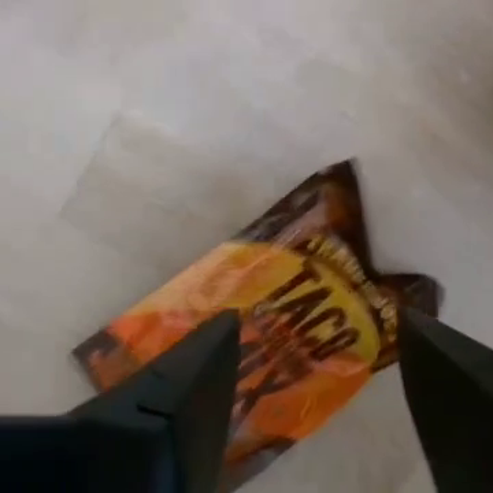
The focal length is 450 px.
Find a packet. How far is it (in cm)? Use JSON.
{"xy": [291, 273], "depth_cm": 14.4}
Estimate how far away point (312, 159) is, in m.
0.16
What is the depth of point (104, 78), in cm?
14.8
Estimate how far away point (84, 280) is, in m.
0.16
